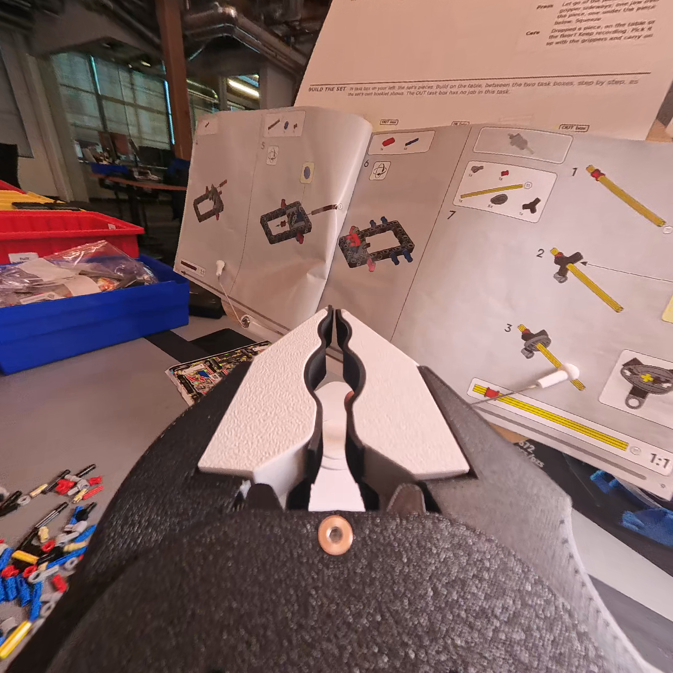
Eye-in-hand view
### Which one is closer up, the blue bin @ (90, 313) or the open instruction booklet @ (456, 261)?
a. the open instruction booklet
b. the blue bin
a.

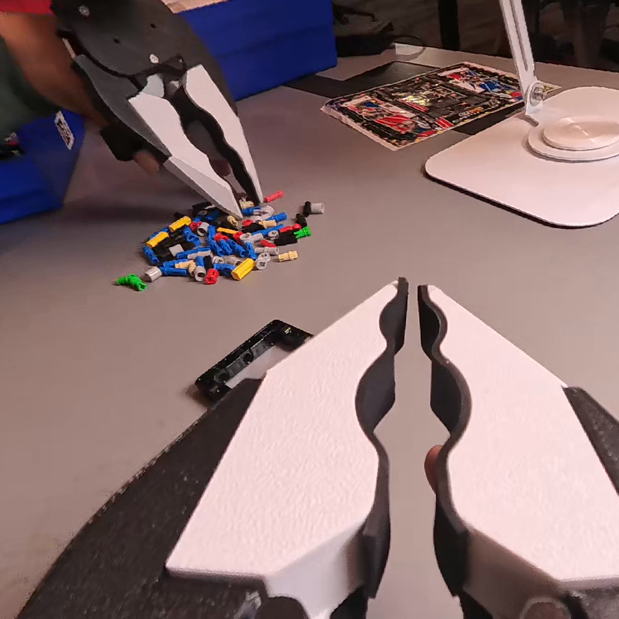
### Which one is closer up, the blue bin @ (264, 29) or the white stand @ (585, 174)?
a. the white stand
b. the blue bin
a.

